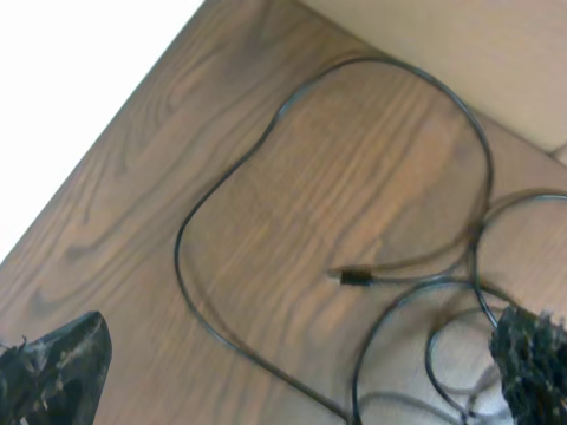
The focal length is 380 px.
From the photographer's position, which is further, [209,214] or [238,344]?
[209,214]

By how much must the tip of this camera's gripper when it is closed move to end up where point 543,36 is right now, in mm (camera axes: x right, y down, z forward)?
(162, -146, 140)

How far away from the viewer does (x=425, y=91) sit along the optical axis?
379 mm

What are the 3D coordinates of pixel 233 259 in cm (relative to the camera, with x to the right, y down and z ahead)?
(-5.2, 4.9, 40.3)

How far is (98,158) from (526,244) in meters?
0.467

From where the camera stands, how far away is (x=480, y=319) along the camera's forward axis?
33.7 centimetres

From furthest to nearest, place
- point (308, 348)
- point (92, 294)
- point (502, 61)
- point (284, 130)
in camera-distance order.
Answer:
1. point (92, 294)
2. point (284, 130)
3. point (308, 348)
4. point (502, 61)

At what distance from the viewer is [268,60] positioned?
0.428m

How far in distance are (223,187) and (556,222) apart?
0.322 metres

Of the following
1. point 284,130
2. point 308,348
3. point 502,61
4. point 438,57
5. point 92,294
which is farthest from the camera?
point 92,294

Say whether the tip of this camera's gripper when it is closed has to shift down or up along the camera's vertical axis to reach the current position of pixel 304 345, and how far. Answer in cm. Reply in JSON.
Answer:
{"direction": "down", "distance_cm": 9.5}

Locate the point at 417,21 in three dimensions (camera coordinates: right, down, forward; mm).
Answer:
(111, -157, 310)

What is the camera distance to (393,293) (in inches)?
14.12

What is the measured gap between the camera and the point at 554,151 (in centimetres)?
33.6

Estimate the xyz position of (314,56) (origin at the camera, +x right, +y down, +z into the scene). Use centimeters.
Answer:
(3.4, -17.0, 41.4)

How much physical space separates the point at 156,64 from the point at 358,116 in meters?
0.254

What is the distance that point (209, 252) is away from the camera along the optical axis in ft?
1.350

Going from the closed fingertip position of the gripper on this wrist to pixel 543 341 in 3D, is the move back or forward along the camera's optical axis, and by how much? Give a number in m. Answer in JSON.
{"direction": "back", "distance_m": 0.019}

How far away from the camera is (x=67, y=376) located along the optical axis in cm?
8.0

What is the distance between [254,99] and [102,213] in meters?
0.221

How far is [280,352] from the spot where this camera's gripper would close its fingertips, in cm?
30.0

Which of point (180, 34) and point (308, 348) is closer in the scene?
point (308, 348)

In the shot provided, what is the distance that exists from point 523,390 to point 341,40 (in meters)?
0.395

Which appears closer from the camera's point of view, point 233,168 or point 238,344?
point 238,344

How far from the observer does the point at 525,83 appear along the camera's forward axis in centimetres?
28.7

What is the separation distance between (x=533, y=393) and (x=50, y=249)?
505 millimetres

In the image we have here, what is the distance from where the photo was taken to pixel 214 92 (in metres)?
0.438
